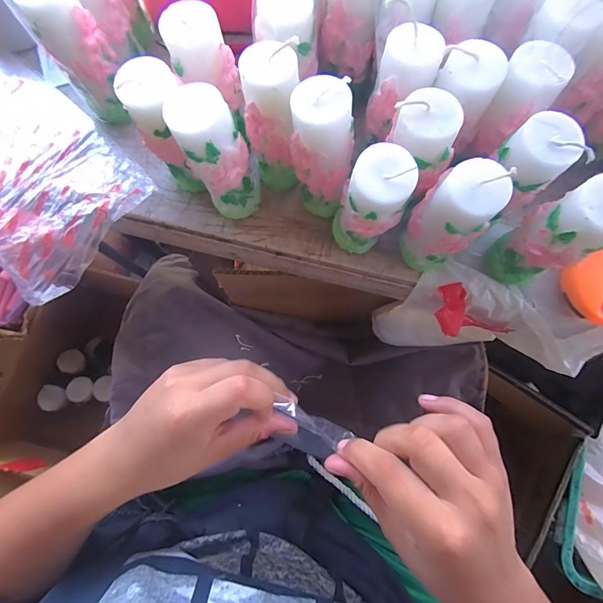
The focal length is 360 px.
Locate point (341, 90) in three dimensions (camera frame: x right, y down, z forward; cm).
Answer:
(2.5, -12.9, 21.7)

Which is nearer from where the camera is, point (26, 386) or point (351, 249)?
point (351, 249)

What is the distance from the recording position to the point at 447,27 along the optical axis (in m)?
0.25

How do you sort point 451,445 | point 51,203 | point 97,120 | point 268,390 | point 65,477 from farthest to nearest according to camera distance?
point 97,120 → point 51,203 → point 65,477 → point 268,390 → point 451,445

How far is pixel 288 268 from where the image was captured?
1.079ft

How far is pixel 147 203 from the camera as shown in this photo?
1.045 ft

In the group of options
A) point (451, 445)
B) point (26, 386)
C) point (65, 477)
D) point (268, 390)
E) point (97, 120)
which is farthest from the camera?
point (26, 386)

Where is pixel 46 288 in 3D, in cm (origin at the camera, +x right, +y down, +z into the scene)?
(-22.9, -1.2, 32.4)

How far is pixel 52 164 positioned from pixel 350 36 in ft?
0.90

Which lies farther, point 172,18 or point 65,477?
point 65,477

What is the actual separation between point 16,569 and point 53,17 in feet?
1.24

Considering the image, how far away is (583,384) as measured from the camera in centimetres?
61.5

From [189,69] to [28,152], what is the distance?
0.628 feet

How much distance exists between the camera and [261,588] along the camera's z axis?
0.24 meters

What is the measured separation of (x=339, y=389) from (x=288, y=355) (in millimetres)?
96

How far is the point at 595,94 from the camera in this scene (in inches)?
9.78

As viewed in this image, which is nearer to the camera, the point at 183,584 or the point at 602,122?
the point at 183,584

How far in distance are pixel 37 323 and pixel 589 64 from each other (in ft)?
2.84

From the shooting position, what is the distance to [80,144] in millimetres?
325

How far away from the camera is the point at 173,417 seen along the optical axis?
21.0 centimetres

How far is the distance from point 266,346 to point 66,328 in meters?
0.52

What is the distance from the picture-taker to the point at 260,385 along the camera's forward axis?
218 millimetres

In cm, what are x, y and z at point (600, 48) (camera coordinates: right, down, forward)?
(19.2, -16.2, 22.6)
